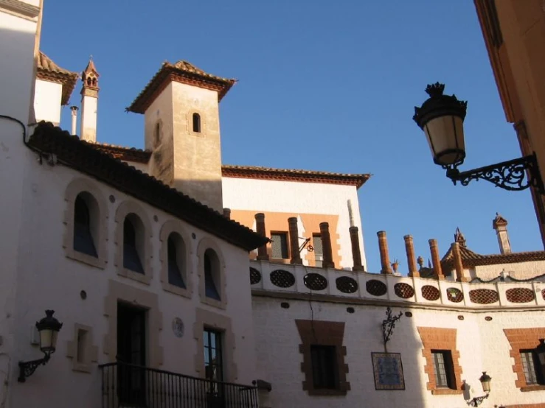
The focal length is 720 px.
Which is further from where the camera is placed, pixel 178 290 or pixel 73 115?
pixel 73 115

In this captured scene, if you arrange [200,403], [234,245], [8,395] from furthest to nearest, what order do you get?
[234,245]
[200,403]
[8,395]

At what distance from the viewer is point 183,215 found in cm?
1555

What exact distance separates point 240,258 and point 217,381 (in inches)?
156

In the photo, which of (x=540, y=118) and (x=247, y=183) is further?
(x=247, y=183)

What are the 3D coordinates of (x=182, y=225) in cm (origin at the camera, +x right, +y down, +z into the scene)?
(-194, 47, 1555)

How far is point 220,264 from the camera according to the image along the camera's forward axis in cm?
1645

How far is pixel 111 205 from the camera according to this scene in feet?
44.6

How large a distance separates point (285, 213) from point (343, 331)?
23.0 ft

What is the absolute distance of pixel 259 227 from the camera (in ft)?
70.3

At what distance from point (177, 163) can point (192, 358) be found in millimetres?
7956

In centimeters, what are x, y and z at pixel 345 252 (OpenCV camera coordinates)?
(264, 177, 2597)

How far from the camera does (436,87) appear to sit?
6203 mm

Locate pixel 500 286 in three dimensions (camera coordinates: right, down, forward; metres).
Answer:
(7.32, 2.64, 23.11)

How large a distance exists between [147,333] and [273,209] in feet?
42.7

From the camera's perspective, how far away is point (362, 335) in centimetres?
2047

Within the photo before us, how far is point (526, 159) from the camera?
607cm

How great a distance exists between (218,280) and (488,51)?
836cm

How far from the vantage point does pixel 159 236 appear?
14750 mm

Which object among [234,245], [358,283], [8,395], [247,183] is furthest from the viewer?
[247,183]

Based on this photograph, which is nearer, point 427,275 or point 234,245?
point 234,245

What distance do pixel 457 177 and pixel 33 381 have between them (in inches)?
290

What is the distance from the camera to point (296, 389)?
18.8m
